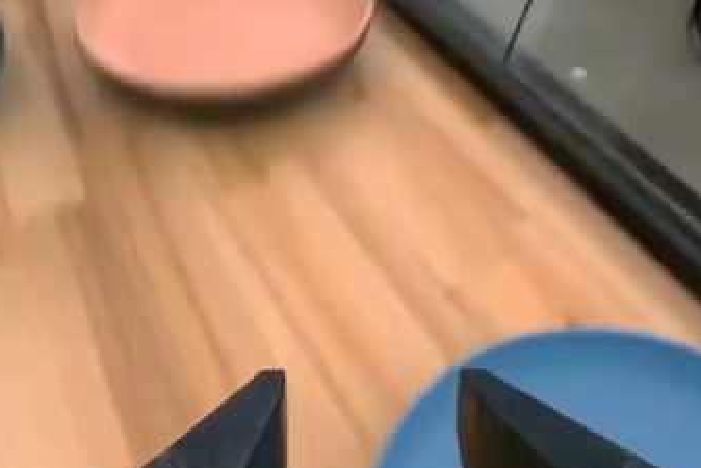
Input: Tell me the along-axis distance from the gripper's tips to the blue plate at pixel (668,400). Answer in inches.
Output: 5.9 in
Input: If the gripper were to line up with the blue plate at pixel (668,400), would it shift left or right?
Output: right
